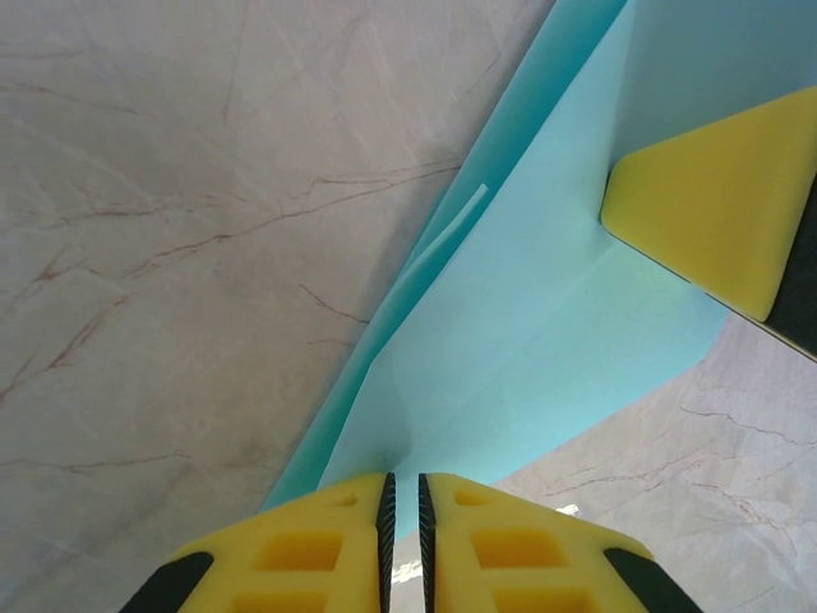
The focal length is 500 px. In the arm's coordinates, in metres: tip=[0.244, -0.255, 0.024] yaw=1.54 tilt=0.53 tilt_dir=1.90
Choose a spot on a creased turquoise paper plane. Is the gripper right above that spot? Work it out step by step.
Creased turquoise paper plane: pixel (545, 325)
Where the gripper would land: (387, 477)
Error right in the image ≈ 0.037 m
Error up in the image ≈ 0.025 m
Image right, in the arm's axes = (cos(yaw), sin(yaw)) = (cos(1.54), sin(1.54)) = (0.031, 1.000)
Image up, in the arm's axes = (-sin(yaw), cos(yaw)) = (-1.000, 0.031)
Move = error right × image right + error up × image up = 0.037 × (0.031, 1.000) + 0.025 × (-1.000, 0.031) = (-0.024, 0.038) m
Target = tip + move = (0.244, -0.255) + (-0.024, 0.038) = (0.220, -0.217) m
Distance to move = √((-0.024)² + 0.038²) = 0.045 m
Lined up (within 0.02 m)? 0.045 ≥ 0.02, so no
